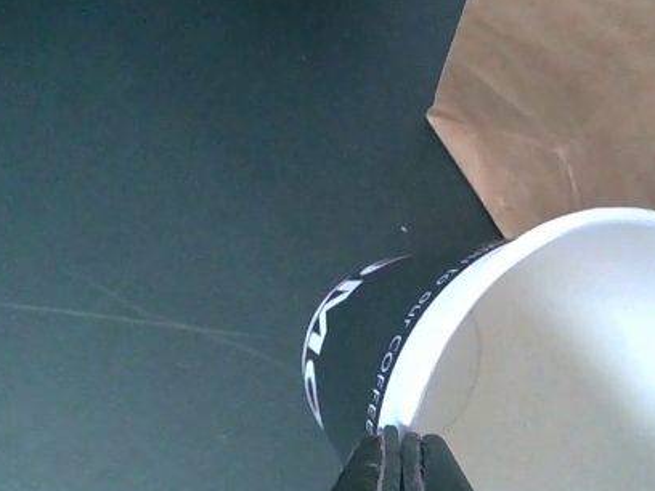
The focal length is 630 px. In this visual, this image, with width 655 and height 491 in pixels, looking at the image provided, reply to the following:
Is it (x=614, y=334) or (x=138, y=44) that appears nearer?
(x=614, y=334)

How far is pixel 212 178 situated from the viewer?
0.979 feet

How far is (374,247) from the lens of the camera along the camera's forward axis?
28.7cm

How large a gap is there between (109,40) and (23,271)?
12.1 cm

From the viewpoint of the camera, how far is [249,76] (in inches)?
12.37

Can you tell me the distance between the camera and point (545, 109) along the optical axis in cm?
22.5

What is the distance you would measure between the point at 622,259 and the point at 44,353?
0.24 m

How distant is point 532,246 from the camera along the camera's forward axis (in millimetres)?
101

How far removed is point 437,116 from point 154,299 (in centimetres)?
15.4

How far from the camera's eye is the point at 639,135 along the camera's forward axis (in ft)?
0.59

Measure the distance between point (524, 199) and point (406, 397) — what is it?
7.61 inches

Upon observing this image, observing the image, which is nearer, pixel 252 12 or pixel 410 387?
pixel 410 387

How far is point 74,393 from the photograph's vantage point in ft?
0.89

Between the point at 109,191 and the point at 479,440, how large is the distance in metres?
0.20

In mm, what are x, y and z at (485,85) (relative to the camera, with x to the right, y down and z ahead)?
(62, -63, 244)

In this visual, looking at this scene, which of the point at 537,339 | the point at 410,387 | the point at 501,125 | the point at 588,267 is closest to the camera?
the point at 410,387

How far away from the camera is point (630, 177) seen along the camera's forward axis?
0.19 meters

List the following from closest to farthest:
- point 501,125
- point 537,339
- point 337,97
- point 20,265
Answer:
point 537,339
point 501,125
point 20,265
point 337,97

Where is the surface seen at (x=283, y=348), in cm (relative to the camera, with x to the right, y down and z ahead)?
(-1.9, 4.5, 27.4)

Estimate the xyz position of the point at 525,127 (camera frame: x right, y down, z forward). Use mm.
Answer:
(79, -47, 245)

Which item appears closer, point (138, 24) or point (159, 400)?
point (159, 400)

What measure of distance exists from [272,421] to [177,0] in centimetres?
21.5

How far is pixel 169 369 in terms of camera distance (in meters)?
0.27
